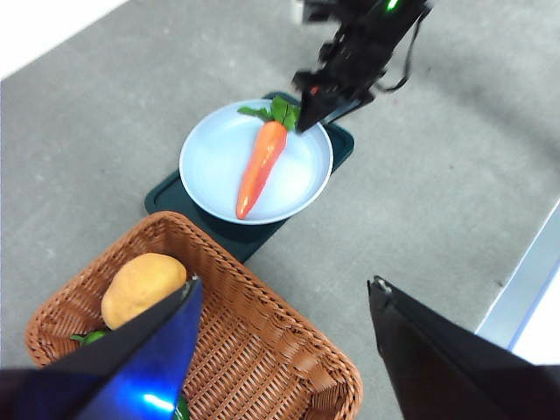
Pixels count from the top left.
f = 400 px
**Is the dark teal tray @ (241, 240) located at the right of the gripper, in this picture? (yes/no)**
no

**If the hand keeps moving straight where it points, how far until the fingertips are level with the brown wicker basket @ (263, 363)? Report lengths in centimeters.**
roughly 22.0 centimeters

**I need to line up with the brown wicker basket @ (263, 363). How far sideways? Report lengths in centimeters.**
2.4 centimeters to the left

**Please say distance from gripper finger tip until the carrot @ (281, 118). Report lengths in centimeters.**
roughly 43.6 centimeters

**I need the approach-axis distance from the fingertips to the dark teal tray @ (241, 240). Report lengths in centimeters.**
roughly 33.6 centimeters

